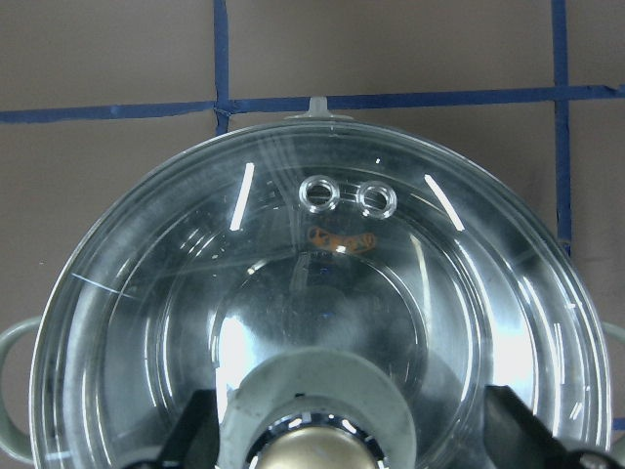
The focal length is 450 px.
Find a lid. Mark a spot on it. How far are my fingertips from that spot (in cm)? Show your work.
Where the fingertips would meet: at (347, 398), depth ≈ 16.0 cm
Lid: at (472, 277), depth ≈ 24.4 cm
Forward = object depth - fingertip depth = 24.4 - 16.0 = 8.4 cm
Right of the fingertips ≈ 7.3 cm
Down from the fingertips ≈ -3.4 cm
Straight-line distance = √(forward² + right² + down²) = √(8.4² + 7.3² + (-3.4)²) = 11.6 cm
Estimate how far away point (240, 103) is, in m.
0.324
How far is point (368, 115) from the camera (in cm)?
32.2
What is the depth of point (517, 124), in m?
0.319
